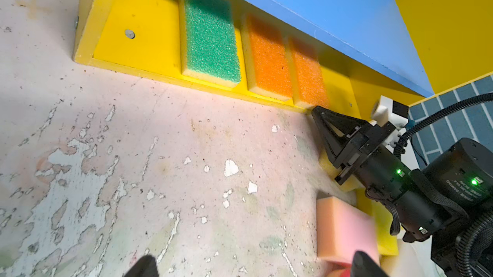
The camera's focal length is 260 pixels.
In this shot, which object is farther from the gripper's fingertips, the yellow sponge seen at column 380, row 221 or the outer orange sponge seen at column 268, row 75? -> The yellow sponge.
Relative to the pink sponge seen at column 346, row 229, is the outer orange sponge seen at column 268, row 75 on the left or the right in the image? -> Left.
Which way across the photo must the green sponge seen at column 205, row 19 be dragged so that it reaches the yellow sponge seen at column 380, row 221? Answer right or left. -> Right.
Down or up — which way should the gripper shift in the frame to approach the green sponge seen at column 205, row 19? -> Up.
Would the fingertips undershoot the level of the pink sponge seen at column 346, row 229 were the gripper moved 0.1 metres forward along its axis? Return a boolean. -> True
